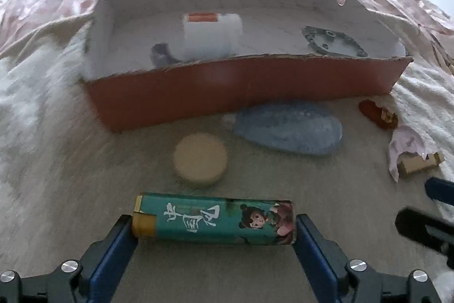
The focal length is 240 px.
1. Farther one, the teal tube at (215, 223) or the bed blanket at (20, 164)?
The bed blanket
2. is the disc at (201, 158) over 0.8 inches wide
Yep
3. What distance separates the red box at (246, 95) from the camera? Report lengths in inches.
About 6.0 inches
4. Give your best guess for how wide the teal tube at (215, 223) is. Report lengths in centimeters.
About 2.2 centimeters
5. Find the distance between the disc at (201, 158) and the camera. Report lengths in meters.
About 0.135 meters
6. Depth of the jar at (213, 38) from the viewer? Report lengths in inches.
About 6.3 inches
